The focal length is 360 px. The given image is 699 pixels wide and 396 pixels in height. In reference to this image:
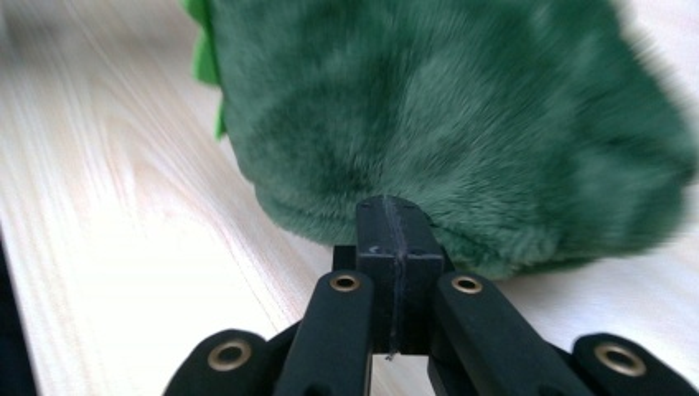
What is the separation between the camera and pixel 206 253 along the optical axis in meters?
0.150

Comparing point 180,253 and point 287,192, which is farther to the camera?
point 180,253

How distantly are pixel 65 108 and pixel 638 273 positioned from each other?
0.293 meters

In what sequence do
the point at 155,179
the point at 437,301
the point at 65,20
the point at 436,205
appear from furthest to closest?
the point at 65,20 > the point at 155,179 > the point at 436,205 > the point at 437,301

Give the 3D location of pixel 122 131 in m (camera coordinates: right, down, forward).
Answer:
(-0.123, -0.036, 0.193)

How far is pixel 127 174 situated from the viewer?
0.178 meters

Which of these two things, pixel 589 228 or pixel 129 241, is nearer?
pixel 589 228

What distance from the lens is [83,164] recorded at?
18.6 centimetres

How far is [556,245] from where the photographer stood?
0.389 ft

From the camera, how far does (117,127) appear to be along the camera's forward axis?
195 mm

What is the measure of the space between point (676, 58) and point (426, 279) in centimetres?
17.8

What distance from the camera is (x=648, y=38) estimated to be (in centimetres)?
16.9

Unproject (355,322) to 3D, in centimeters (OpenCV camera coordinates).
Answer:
(0.1, 2.0, 5.9)

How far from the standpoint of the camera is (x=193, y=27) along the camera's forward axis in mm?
227

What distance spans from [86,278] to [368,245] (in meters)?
0.142

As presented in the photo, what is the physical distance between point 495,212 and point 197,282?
0.380ft

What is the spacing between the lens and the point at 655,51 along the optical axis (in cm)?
16.5

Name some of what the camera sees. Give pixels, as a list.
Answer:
- fur [445, 106]
